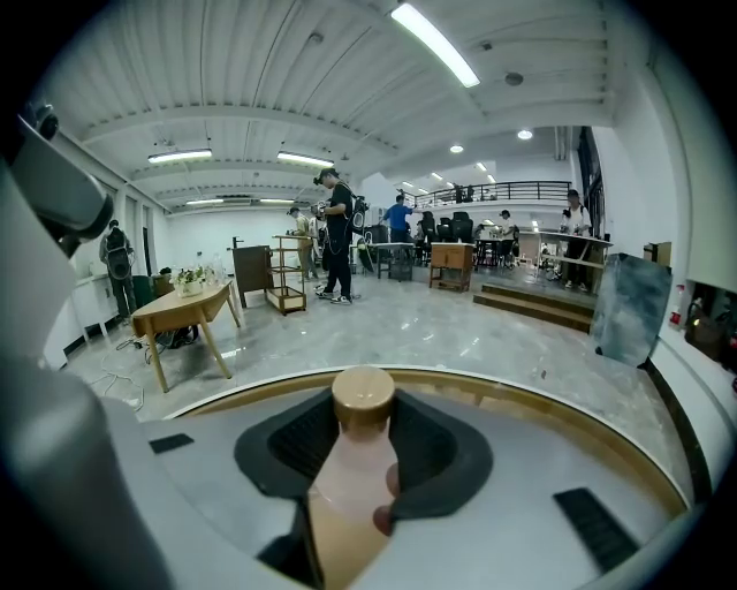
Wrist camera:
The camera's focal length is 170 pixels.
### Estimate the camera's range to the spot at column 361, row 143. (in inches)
Around 101.4 inches

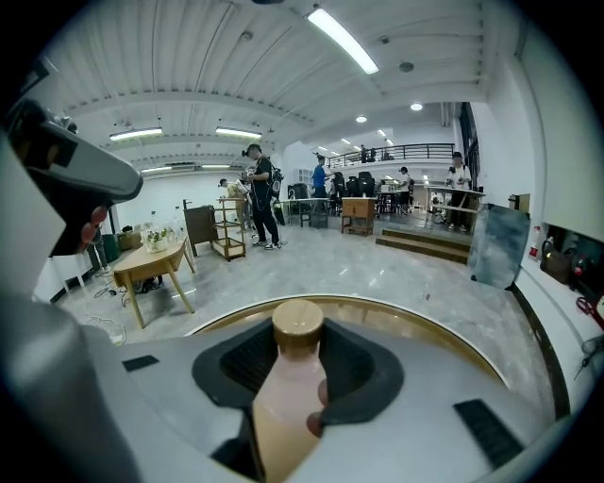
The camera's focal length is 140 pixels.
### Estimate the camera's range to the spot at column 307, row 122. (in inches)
Around 112.2 inches

